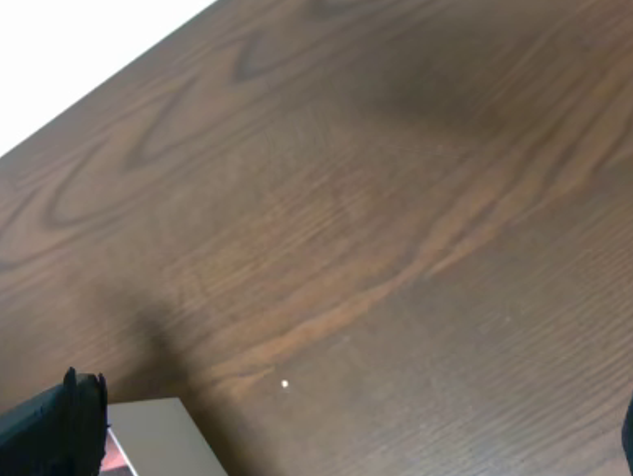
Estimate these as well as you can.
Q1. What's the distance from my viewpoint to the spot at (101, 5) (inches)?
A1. 20 in or so.

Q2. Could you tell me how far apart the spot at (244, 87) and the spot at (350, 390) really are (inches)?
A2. roughly 11 in

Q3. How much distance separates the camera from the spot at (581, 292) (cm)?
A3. Estimated at 36 cm.

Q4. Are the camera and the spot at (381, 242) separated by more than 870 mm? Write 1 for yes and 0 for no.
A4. 0

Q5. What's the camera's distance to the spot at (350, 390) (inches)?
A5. I'd estimate 16 in.

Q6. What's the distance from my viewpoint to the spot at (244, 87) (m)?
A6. Roughly 0.50 m from the viewpoint.

